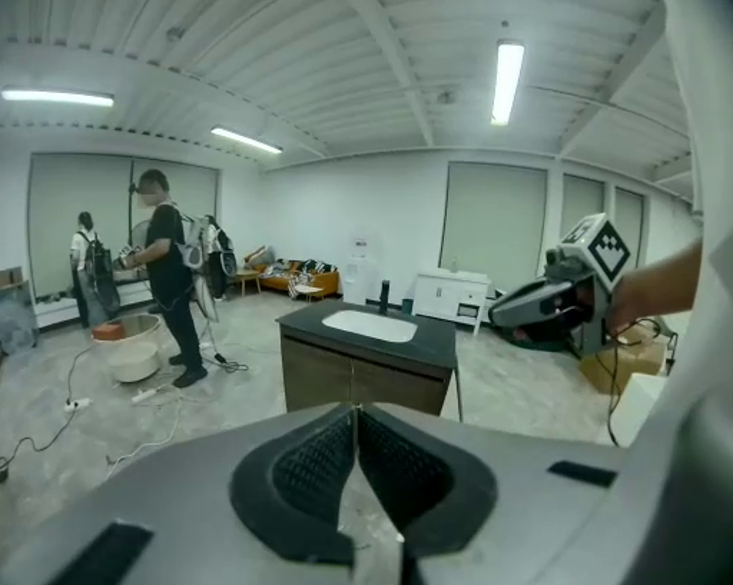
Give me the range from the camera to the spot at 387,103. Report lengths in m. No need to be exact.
The depth is 2.19 m.
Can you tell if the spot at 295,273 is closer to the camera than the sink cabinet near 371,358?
no
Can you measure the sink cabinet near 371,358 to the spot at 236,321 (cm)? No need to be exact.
Best guess: 262 cm.
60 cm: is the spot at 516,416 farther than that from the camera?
yes
